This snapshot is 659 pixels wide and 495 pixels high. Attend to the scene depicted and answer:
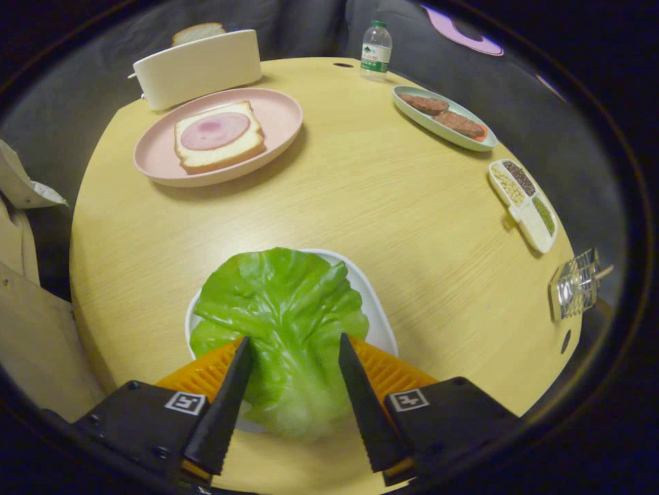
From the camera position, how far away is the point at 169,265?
0.513ft

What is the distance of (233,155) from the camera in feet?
0.599

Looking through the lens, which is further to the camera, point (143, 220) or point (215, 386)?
point (143, 220)

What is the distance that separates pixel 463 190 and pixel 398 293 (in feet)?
0.581

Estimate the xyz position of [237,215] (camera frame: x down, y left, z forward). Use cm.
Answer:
(-3.3, 8.1, 18.6)

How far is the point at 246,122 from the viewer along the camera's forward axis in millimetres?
202

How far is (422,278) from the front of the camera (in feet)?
0.604

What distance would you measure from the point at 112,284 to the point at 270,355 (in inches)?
6.94

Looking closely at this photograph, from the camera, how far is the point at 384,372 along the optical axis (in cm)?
9.5

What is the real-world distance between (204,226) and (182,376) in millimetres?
145

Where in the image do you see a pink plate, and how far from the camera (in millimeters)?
(280, 113), 231 millimeters

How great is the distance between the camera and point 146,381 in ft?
0.358

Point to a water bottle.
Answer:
(376,49)

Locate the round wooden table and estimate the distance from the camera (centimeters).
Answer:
(390, 206), 21.2 centimeters

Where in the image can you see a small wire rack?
(575, 285)

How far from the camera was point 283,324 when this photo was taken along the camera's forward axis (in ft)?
0.429

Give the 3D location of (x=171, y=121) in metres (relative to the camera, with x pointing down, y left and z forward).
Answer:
(-0.205, 0.205, 0.203)

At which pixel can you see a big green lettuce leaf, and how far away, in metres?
[283, 309], 0.134 metres

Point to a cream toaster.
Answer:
[198,69]

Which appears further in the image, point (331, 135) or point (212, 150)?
point (331, 135)

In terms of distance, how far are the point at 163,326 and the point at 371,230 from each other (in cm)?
20.2

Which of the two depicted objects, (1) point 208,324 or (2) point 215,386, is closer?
(2) point 215,386

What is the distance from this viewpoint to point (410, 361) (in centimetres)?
15.3
